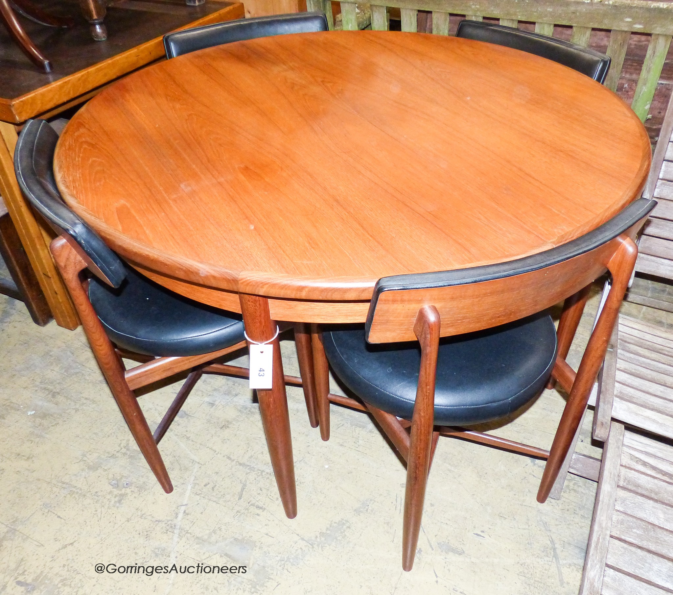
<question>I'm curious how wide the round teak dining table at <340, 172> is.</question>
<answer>~1.1 meters</answer>
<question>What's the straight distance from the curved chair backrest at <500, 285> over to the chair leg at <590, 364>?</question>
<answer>~0.4 meters</answer>
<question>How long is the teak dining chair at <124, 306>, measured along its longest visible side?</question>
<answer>~0.8 meters</answer>
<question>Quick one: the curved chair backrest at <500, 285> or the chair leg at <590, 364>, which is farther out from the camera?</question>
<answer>the chair leg</answer>
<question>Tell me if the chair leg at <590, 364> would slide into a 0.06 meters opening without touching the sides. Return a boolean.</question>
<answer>true</answer>
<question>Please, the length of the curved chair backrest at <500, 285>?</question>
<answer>~0.5 meters</answer>
